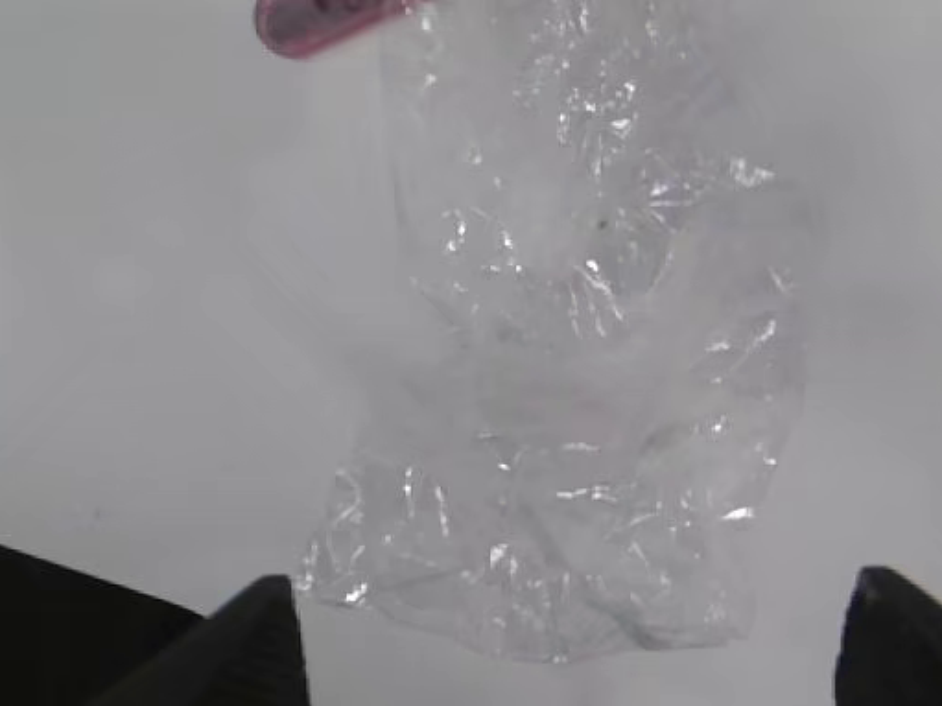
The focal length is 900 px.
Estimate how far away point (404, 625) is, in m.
0.242
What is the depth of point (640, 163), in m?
0.192
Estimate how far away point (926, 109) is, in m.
0.186
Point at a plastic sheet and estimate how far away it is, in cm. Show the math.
Position in the image: (544, 496)
Edge pixels: (423, 302), (800, 358)
Apparent span = sqrt((800 - 423)^2 + (358 - 302)^2) = 381 px
Real span: about 8.7 cm
Distance = focal length * real span / apparent span = 900 * 8.7 / 381 = 20.6 cm
